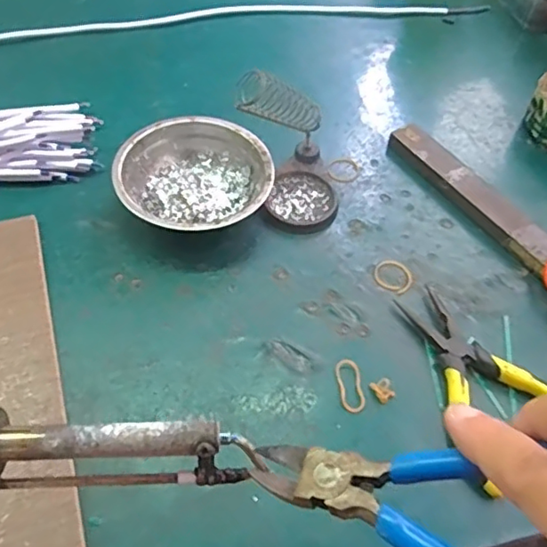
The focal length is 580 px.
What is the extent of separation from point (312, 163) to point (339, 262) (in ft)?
0.342

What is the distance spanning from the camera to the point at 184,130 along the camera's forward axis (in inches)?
19.57

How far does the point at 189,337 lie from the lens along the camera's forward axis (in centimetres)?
41.9

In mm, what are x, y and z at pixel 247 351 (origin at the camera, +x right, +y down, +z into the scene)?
(-19, 56, 418)

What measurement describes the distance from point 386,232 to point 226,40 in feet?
0.941

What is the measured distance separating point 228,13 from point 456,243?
1.212 ft

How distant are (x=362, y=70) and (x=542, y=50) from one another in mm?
216

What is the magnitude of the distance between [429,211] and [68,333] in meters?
0.312

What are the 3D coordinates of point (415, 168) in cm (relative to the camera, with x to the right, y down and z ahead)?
(12.9, -9.5, 52.7)

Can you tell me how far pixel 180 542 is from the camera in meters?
0.343

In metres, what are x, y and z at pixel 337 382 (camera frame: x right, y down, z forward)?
(0.045, 0.076, 0.407)

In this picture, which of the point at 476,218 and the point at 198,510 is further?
the point at 476,218

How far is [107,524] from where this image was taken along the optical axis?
0.345 metres

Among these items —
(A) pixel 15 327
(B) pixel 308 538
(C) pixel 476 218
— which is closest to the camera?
(B) pixel 308 538

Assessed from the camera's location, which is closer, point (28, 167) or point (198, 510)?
point (198, 510)

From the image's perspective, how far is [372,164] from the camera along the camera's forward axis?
532 millimetres

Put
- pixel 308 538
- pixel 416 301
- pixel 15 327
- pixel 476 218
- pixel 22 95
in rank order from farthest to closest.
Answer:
1. pixel 22 95
2. pixel 476 218
3. pixel 416 301
4. pixel 15 327
5. pixel 308 538

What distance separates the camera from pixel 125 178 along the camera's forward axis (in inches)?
18.58

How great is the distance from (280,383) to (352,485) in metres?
0.206

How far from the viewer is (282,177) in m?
0.508

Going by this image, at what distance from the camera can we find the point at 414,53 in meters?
0.628

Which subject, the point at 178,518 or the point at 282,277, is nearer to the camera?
the point at 178,518

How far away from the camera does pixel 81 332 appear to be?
16.61 inches
